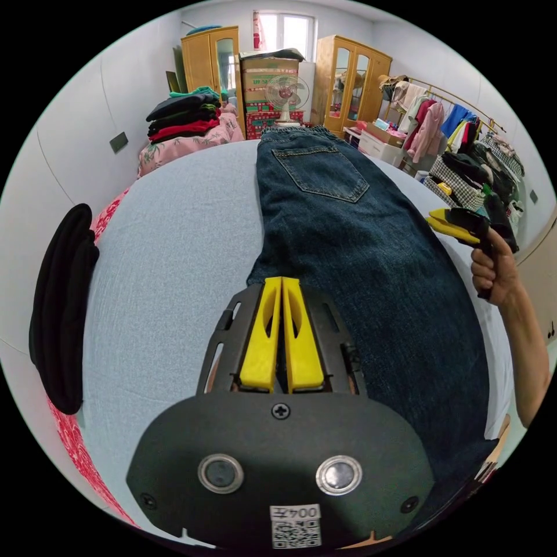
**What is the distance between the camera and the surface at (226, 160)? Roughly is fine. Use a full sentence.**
From the viewpoint of this photo, the surface at (226, 160) is 374 mm away.

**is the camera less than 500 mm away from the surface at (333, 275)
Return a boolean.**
True

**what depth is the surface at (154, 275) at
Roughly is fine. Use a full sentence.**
The distance between the lens and the surface at (154, 275) is 220 mm.

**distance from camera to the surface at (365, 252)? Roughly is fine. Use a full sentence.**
The surface at (365, 252) lies at roughly 229 mm from the camera.

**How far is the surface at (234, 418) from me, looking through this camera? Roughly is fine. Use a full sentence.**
The distance from the camera to the surface at (234, 418) is 67 mm.

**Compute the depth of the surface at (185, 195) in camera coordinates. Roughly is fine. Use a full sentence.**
The surface at (185, 195) has a depth from the camera of 304 mm.

